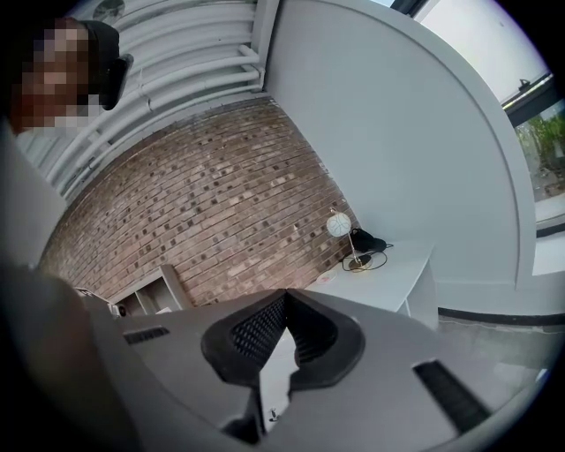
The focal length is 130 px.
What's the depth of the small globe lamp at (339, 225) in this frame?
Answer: Depth: 0.658 m.
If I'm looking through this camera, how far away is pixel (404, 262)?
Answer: About 0.511 m from the camera.
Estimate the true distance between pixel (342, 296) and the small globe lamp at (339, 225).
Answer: roughly 0.357 m
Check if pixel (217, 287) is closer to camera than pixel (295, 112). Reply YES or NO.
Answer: YES
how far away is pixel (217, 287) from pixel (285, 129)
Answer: Close to 1.402 m.
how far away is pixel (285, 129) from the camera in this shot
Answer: I'd say 1.099 m.
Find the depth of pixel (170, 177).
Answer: Somewhere near 0.780 m.
